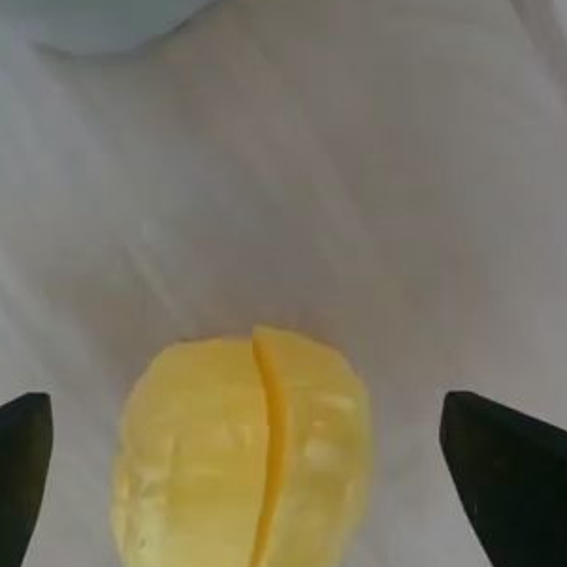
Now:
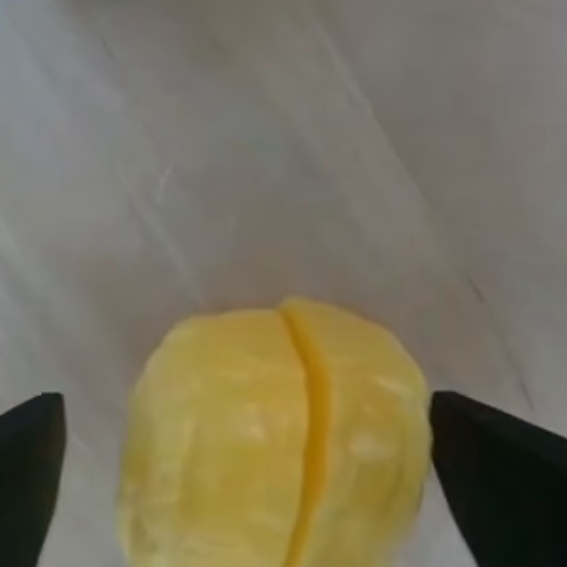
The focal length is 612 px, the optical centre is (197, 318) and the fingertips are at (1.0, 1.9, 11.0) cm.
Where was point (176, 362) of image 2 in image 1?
[160, 386]
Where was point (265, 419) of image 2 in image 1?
[234, 433]
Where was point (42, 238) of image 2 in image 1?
[35, 267]
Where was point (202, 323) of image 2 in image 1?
[183, 350]
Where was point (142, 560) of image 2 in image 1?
[133, 554]
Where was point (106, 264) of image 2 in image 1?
[93, 291]
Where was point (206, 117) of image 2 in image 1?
[181, 168]
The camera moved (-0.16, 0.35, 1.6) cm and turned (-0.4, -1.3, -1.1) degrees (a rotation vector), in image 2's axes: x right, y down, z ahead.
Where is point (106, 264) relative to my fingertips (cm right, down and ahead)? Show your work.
Match in image 1: (93, 291)
Lens distortion: small
Corrected for the turn = (93, 291) rotated by (0.4, 1.3, 1.1) degrees = (108, 285)
Shift in y = 285 - 264 = 21 px
Pixels from centre = 285 - 318 = -33 px
Depth = (focal length * move down - pixels from centre * move ahead) / shift = (612 * 0.35 - (-33) * 1.6) / 21 = (214.2 - (-52.8)) / 21 = 267 / 21 = 12.7 cm
Right of the camera = (x - centre x) * depth / focal length = (106 - 197) * 12.7 / 612 = -1.9 cm
Down from the camera = (y - centre y) * depth / focal length = (264 - 318) * 12.7 / 612 = -1.1 cm
From the fingertips = (right, down, depth) - fingertips = (-1.9, -1.1, 12.7) - (1.0, 1.9, 11.0) = (-2.9, -3.0, 1.7) cm
Would closing now pinch that exact spot? no
